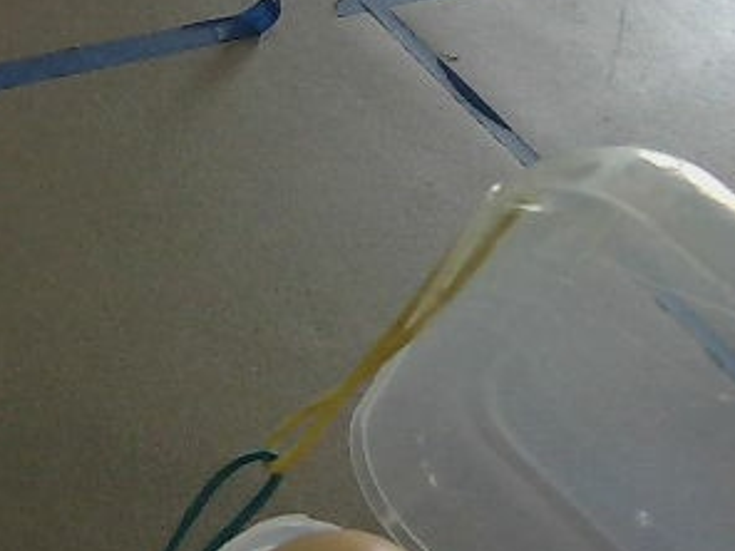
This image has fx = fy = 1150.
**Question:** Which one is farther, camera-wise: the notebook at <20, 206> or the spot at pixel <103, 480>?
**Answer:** not visible

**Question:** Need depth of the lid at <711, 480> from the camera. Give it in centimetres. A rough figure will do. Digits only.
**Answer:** 33

